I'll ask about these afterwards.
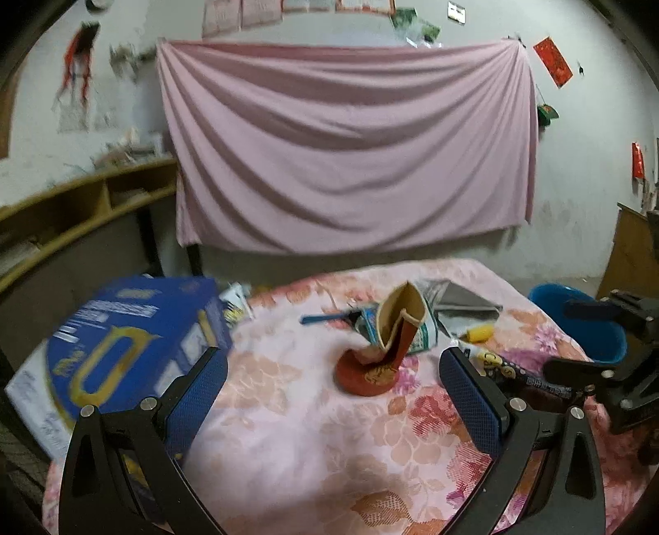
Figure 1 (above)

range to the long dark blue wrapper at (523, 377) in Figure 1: 139 mm
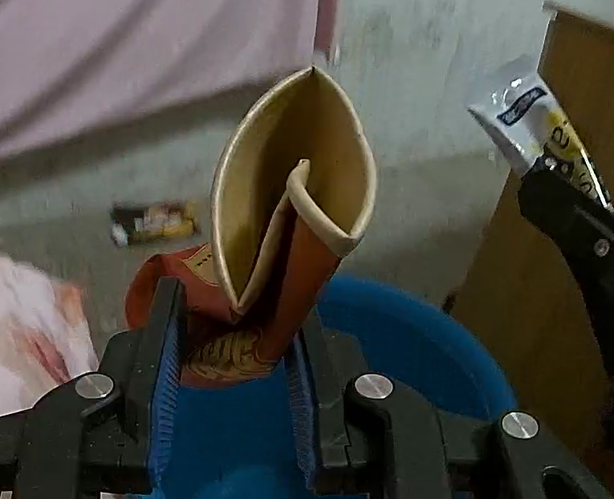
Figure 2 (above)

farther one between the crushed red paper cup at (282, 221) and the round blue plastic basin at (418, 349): the round blue plastic basin
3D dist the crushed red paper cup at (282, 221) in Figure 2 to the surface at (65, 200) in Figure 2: 1148 mm
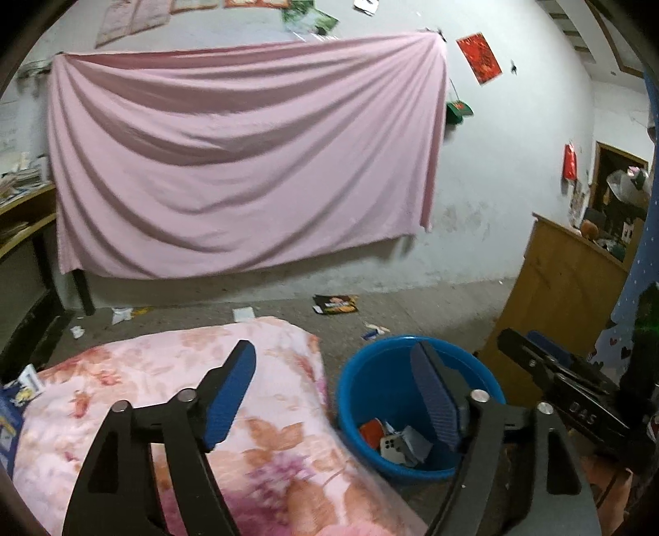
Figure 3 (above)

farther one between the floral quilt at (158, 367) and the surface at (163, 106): the surface at (163, 106)
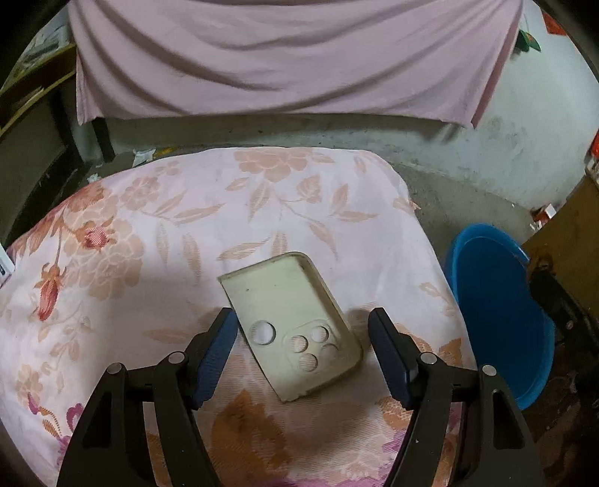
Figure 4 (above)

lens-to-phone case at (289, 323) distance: 115 mm
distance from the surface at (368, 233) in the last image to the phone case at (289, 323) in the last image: 76 mm
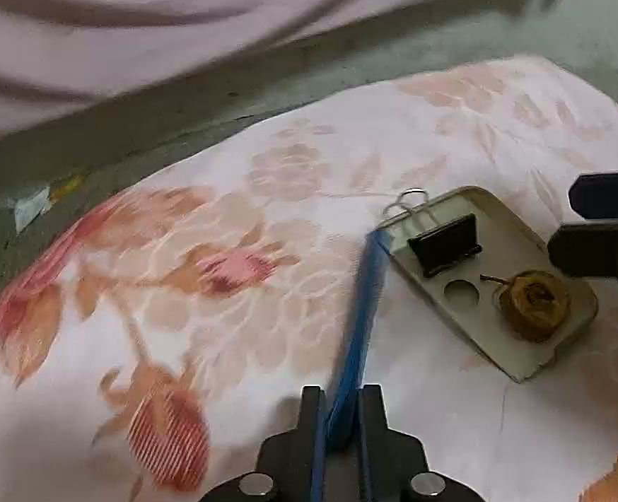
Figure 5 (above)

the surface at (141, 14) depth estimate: 699 mm
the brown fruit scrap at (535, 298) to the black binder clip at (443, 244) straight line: 31 mm
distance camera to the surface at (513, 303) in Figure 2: 788 mm
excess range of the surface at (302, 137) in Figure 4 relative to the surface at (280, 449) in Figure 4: 888 mm
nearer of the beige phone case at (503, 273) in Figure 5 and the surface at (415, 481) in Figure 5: the surface at (415, 481) in Figure 5
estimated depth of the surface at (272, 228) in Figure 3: 986 mm
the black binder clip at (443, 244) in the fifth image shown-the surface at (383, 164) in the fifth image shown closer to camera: the black binder clip at (443, 244) in the fifth image shown
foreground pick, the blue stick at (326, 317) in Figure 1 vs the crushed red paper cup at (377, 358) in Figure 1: the crushed red paper cup
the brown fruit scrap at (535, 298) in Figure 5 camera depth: 106 mm
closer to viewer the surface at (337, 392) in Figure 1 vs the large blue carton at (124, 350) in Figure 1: the large blue carton at (124, 350) in Figure 1
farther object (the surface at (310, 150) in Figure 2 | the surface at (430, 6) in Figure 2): the surface at (430, 6) in Figure 2
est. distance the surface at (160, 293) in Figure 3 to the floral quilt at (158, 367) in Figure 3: 980 mm
